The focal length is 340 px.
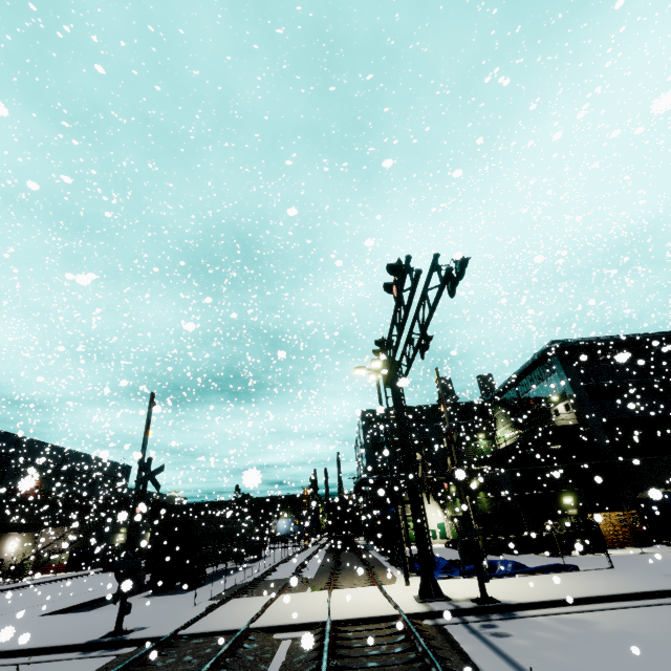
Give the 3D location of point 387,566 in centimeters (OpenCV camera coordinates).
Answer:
(334, 1488, 2159)

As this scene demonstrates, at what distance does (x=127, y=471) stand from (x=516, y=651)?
71086 mm

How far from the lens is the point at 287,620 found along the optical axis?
10242 millimetres

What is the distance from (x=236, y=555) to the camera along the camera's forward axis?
29.0 metres

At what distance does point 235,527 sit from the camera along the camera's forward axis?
29406 mm

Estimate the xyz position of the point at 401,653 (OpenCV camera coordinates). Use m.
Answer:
(1.45, 7.04, 7.42)

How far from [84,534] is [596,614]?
5122cm

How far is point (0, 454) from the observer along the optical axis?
1529 inches

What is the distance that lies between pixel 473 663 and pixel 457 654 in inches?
18.8

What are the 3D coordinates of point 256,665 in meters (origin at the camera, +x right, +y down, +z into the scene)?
(-1.79, 7.47, 7.60)

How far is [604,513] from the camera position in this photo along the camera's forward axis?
22328mm

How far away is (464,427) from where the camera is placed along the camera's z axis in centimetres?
4181

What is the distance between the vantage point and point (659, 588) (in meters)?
10.0

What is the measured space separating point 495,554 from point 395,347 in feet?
63.9

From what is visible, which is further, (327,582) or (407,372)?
(327,582)

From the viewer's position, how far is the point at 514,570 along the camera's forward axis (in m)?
14.0

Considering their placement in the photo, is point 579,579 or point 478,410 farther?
point 478,410

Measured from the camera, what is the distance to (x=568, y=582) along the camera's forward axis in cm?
1202

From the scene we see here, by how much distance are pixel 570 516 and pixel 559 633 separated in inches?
753

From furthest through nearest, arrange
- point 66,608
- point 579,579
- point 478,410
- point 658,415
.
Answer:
1. point 478,410
2. point 658,415
3. point 66,608
4. point 579,579

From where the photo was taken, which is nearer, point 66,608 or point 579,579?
point 579,579

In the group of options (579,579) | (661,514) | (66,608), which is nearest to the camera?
(579,579)

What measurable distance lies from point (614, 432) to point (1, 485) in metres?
61.7
